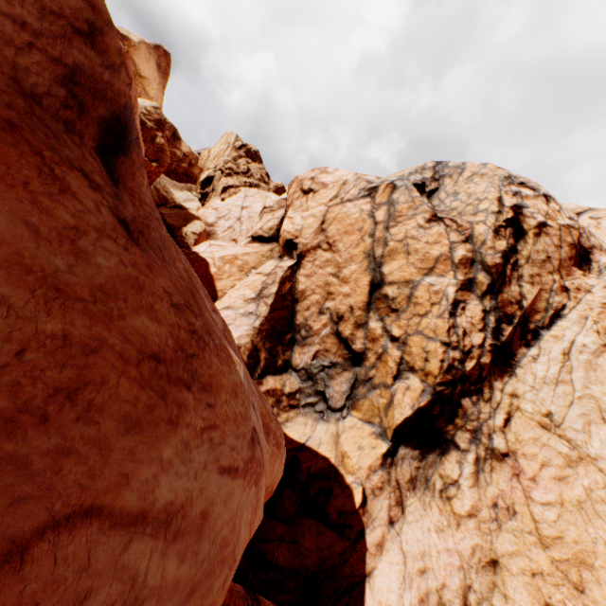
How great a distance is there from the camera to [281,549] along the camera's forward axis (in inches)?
452

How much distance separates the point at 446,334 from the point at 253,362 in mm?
10310

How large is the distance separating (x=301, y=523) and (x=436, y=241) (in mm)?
15238

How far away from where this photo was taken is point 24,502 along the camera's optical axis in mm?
1306

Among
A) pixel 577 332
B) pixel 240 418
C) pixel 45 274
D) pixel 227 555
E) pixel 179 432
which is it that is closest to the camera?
pixel 45 274

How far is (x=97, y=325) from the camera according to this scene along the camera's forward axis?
1938 mm

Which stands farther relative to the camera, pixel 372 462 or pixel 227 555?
pixel 372 462

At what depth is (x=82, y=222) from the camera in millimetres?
2160

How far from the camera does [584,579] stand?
1210 centimetres

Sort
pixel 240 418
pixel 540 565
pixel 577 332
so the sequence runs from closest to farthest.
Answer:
pixel 240 418
pixel 540 565
pixel 577 332

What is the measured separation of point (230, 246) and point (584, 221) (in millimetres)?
57327

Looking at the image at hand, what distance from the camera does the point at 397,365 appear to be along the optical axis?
52.7 ft

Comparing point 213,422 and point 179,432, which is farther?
point 213,422

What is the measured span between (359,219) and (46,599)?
64.5 feet

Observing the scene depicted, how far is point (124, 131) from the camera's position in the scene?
8.57 ft

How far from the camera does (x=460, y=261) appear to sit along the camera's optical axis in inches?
652

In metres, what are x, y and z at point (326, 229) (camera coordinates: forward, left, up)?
(20.11, -1.54, 4.87)

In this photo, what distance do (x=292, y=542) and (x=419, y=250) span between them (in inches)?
590

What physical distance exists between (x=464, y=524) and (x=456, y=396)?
547cm

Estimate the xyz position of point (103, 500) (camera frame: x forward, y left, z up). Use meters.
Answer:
(1.61, 1.06, -1.05)

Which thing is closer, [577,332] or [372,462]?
[372,462]

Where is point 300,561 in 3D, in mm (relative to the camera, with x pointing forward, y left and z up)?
(11336, 89, -9653)

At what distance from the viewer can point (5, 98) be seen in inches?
71.6
